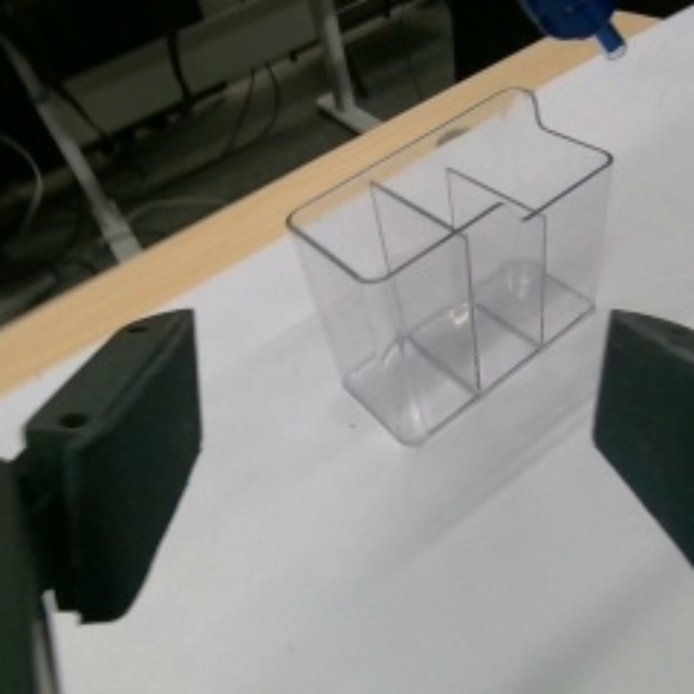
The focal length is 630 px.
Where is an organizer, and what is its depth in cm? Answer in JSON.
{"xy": [449, 244], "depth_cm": 22.0}
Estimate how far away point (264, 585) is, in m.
0.25
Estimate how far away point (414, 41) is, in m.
2.13
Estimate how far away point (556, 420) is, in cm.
27.8
